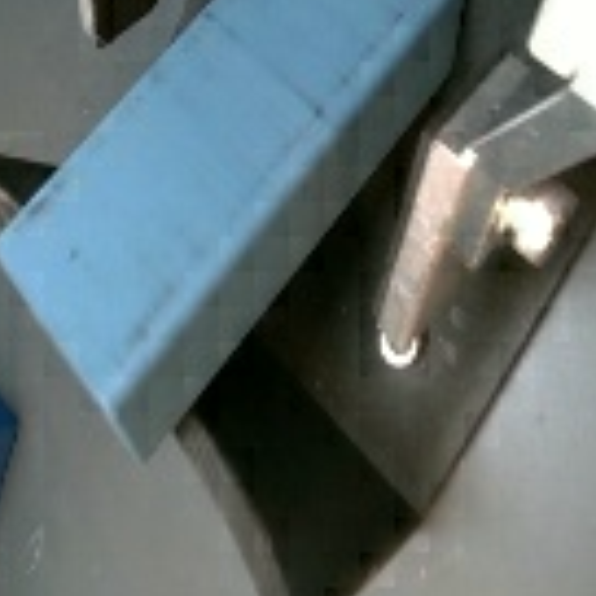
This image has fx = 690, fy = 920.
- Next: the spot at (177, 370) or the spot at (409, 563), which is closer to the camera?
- The spot at (177, 370).
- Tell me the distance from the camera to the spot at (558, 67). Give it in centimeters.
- 9.9 cm.
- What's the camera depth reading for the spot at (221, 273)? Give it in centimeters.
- 12.7 cm.
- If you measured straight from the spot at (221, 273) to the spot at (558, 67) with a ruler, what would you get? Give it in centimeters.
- 6.1 cm.
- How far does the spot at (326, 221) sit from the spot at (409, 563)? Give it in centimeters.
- 7.6 cm.
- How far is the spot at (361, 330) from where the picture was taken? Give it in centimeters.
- 18.1 cm.
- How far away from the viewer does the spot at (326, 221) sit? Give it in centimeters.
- 14.9 cm.
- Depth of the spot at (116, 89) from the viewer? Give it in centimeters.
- 22.5 cm.
